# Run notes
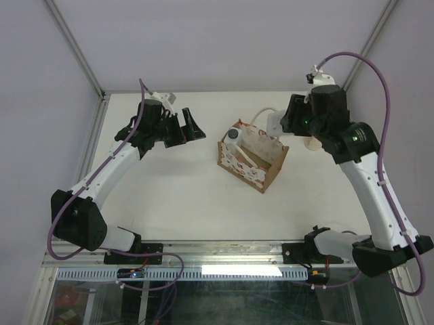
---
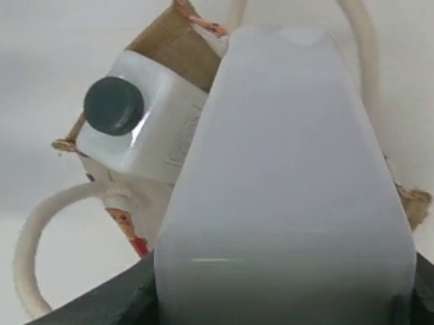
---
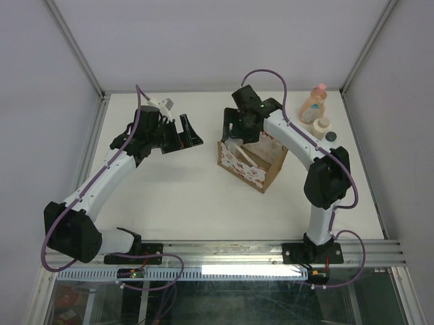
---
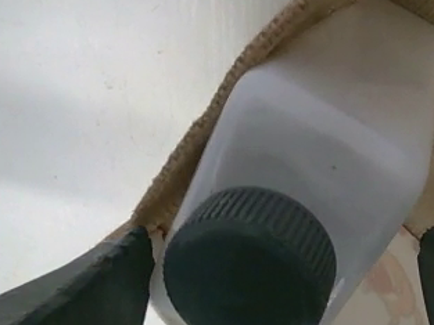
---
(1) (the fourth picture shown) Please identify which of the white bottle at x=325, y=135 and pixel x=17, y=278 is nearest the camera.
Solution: The white bottle at x=325, y=135
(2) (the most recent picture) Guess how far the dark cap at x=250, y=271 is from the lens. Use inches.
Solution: 4.3 inches
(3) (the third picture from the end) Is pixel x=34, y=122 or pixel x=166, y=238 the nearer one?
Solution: Pixel x=166, y=238
